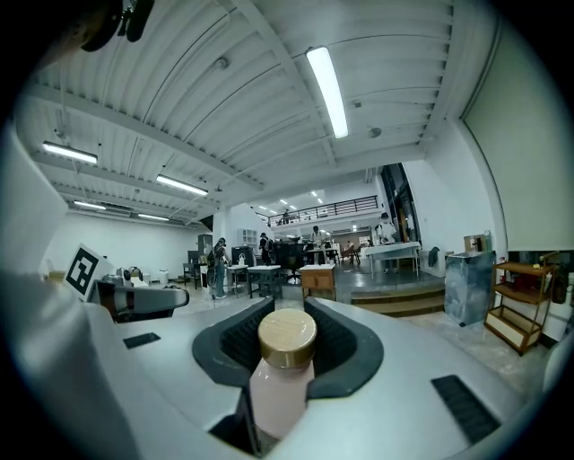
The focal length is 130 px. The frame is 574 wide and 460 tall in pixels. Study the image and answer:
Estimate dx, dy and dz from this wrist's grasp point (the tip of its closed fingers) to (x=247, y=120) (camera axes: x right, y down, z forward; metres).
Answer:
(-0.583, -1.562, 1.440)

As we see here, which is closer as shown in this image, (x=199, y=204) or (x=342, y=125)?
(x=342, y=125)

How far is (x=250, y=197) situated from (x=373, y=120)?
3.31 meters

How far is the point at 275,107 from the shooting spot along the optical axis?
1.40 metres

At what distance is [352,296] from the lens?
218.3cm

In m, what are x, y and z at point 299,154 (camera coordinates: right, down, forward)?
(0.177, -1.434, 2.431)

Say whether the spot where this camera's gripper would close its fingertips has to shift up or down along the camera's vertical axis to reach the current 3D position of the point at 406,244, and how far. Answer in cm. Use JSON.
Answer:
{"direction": "down", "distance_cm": 30.0}

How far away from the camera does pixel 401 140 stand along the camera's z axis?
6.121 feet

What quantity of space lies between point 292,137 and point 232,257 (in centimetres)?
361.4

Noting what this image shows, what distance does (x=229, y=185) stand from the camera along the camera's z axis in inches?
129.26

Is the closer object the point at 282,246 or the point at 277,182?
the point at 277,182

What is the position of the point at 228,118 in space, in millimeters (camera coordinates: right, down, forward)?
(-843, -1505, 1436)

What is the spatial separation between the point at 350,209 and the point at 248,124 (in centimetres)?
474.4

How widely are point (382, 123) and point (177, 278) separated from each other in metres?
7.99

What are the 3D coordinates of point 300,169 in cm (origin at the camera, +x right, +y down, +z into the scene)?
(24.9, -135.7, 293.4)

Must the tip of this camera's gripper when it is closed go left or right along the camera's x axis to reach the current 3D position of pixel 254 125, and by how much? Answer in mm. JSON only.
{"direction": "left", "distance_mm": 514}

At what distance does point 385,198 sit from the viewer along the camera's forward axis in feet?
15.46

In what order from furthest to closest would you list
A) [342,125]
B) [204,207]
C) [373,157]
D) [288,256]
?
[204,207], [288,256], [373,157], [342,125]

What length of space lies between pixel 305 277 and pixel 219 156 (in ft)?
9.17

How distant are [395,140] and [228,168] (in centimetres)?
334.7

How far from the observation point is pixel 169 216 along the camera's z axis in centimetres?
419.0

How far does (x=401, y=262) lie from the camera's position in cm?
310.5

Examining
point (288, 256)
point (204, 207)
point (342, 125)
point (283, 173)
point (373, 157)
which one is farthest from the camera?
point (204, 207)

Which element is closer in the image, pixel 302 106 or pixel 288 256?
pixel 302 106

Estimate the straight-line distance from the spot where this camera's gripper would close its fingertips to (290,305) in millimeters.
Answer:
2854

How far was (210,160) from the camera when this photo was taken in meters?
2.10

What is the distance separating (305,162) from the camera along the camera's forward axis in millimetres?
2672
